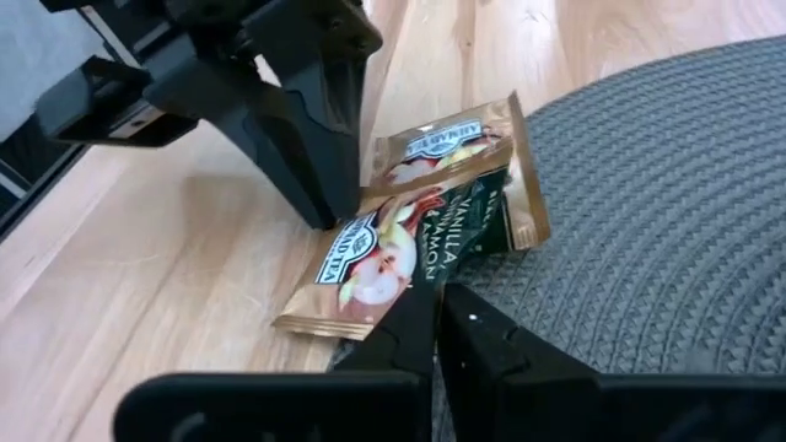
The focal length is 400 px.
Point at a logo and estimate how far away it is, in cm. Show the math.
Pixel: (353, 244)
Edge pixels: (316, 283), (373, 221)
Apparent size = sqrt((373 - 316)^2 + (283 - 221)^2) = 84 px
Actual size: about 2.9 cm
Depth = focal length * actual size / apparent size = 400 * 2.9 / 84 = 13.8 cm
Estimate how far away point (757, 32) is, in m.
0.168
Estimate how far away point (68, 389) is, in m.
0.134
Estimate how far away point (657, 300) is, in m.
0.108
